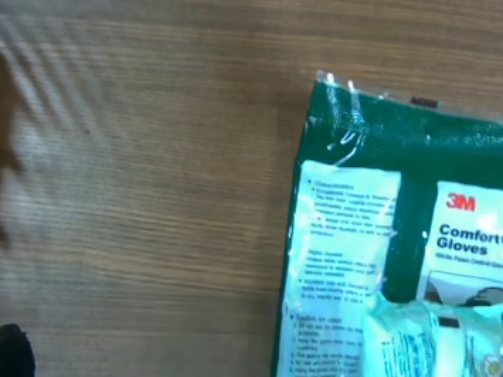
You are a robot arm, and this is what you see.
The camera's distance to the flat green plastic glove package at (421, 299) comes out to 23 cm.
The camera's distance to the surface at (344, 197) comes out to 23 cm.
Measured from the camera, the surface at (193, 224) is 24 cm away.
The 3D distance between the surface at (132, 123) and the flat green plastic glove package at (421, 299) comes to 17 cm.
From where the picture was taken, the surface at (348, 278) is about 23 cm away.
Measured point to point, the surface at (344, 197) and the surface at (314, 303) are 5 cm apart.
